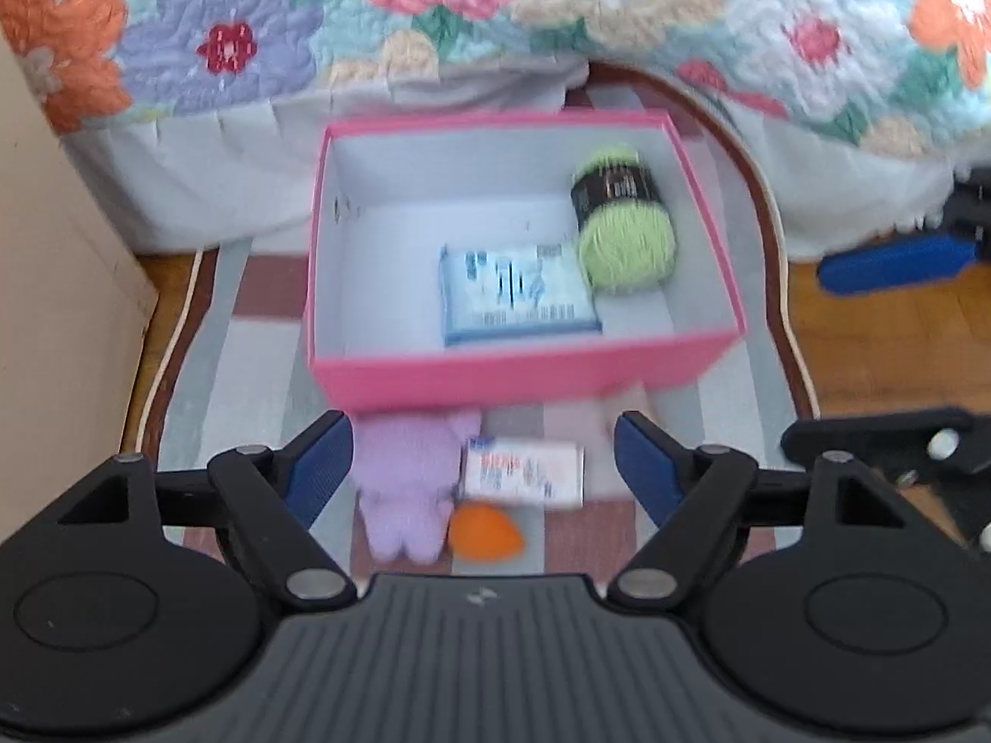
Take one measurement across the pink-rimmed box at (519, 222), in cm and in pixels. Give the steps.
True size ~ 22.3 cm
Edges: (515, 113), (528, 402)
Size in pixels = sqrt((528 - 515)**2 + (402 - 113)**2) = 289 px
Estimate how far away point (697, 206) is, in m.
0.403
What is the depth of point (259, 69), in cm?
40.1
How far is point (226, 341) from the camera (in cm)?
43.8
